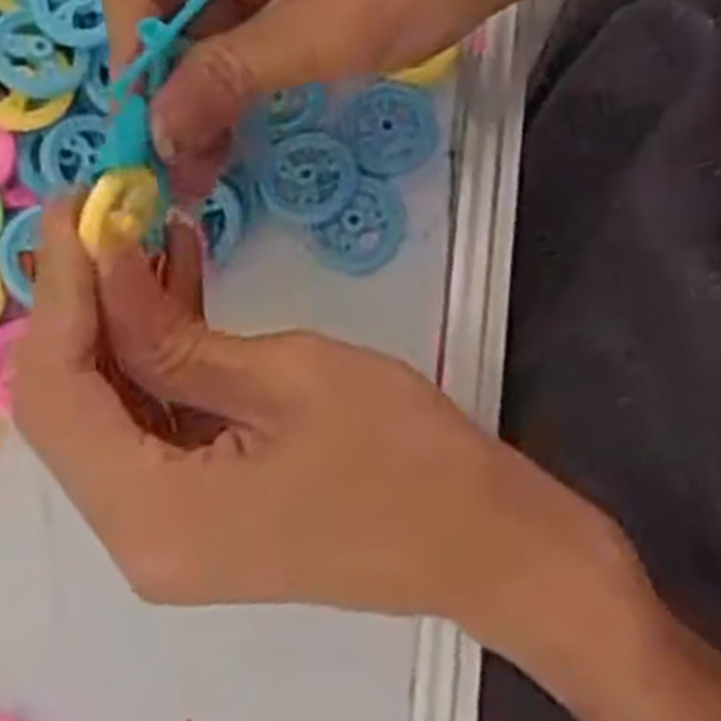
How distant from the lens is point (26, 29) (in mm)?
317

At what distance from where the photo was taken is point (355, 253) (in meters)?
0.334

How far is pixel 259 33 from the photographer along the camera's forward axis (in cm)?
25.5

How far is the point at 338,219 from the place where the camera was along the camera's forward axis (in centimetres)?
33.3

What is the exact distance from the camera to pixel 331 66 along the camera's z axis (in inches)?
10.32

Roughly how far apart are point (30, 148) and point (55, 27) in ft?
0.119

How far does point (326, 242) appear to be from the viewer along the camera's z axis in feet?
1.089

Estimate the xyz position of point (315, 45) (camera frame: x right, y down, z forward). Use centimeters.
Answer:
(-1.1, -7.5, 25.9)

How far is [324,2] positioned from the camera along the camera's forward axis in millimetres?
257

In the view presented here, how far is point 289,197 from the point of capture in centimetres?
33.0

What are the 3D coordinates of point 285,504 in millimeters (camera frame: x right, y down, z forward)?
(-15, 28, 226)

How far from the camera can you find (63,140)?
323 mm

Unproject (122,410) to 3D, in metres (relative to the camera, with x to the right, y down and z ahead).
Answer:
(-0.049, 0.010, 0.230)
